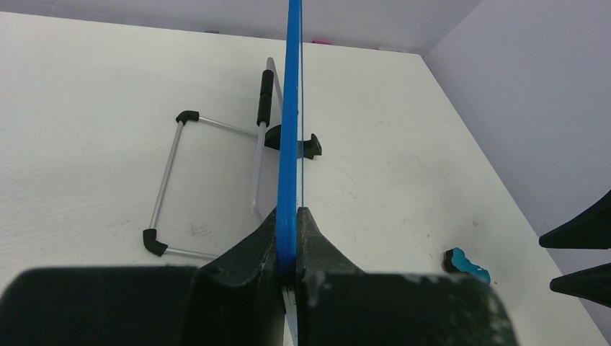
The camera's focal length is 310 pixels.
Question: Estimate the camera's range to the grey wall seen at 533,108. Answer in cm.
Answer: 61.1 centimeters.

Question: Judging by depth only, is the spot at 517,181 nearer to the viewer than the spot at 16,71?
Answer: No.

Question: Pick the nearer of the spot at 471,216 and the spot at 48,308.
Answer: The spot at 48,308.

Question: Am I right that the spot at 256,205 is closer to the camera than the spot at 547,257, or not?
Answer: Yes.

Question: Taking 4 centimeters as the threshold, is the spot at 265,238 beyond it from the camera?
Answer: Yes.

